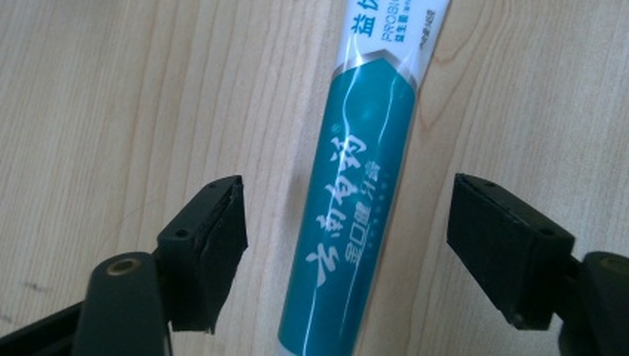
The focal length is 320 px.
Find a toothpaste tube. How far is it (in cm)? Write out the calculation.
Pixel: (349, 215)
Edge pixels: (314, 167), (396, 184)
Size in pixels = √((396 − 314)² + (184 − 167)²) = 84 px
Physical size ≈ 3.1 cm
Distance from the camera = focal length × physical size ÷ size in pixels = 320 × 3.1 ÷ 84 = 11.8 cm
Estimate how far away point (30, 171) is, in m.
0.161
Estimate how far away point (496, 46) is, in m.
0.127
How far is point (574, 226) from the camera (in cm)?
12.4
